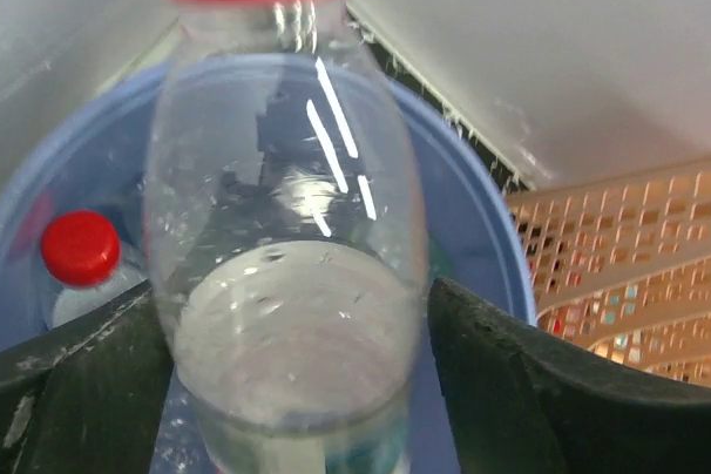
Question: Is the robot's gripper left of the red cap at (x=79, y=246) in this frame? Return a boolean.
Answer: False

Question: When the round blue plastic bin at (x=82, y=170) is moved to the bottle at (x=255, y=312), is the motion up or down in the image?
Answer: Down.

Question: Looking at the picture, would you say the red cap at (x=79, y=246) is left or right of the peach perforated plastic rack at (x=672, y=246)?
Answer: Left.

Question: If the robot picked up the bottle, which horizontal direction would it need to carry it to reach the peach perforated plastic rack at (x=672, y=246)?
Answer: Right.

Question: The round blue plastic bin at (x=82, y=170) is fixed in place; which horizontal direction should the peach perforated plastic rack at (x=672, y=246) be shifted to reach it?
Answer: Left.

